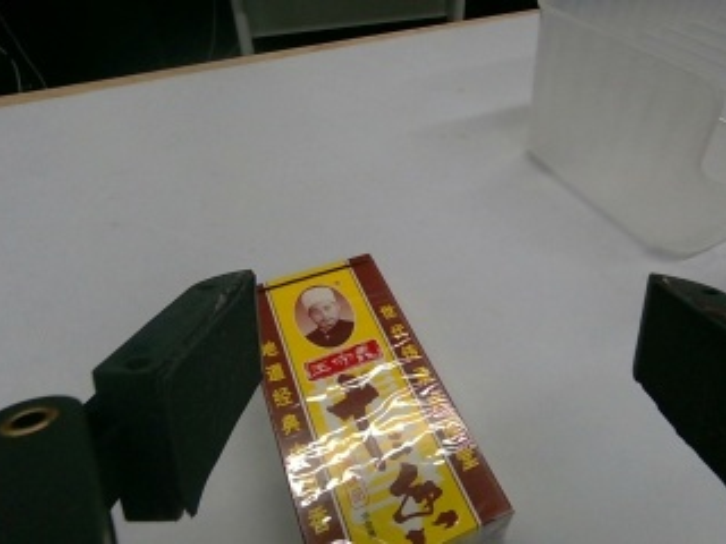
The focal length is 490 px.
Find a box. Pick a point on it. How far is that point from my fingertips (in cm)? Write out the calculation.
Where the fingertips would meet: pixel (443, 304), depth ~ 11.4 cm
Box: pixel (393, 481), depth ~ 14.7 cm
Ahead = object depth - fingertip depth = 14.7 - 11.4 = 3.3 cm
Right of the fingertips ~ -1.2 cm
Down from the fingertips ~ 5.5 cm
Total distance = sqrt(ahead**2 + right**2 + down**2) = sqrt(3.3**2 + (-1.2)**2 + 5.5**2) = 6.5 cm
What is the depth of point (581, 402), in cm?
19.6
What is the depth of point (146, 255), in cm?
25.4
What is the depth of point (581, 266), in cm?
25.1
